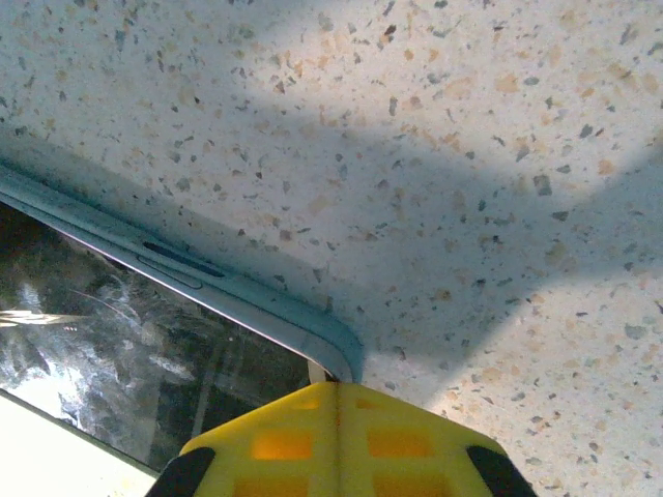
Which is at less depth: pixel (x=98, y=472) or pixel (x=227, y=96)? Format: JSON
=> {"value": "pixel (x=227, y=96)"}
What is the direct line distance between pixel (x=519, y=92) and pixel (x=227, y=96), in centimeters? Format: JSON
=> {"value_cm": 6.3}
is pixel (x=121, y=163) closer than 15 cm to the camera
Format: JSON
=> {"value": true}
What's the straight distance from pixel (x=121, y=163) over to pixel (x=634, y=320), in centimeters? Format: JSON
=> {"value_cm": 12.8}
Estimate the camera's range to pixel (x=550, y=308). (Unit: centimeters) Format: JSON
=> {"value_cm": 9.3}
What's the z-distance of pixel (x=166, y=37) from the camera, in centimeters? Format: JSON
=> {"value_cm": 9.1}
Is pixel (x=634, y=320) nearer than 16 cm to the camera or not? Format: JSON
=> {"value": true}
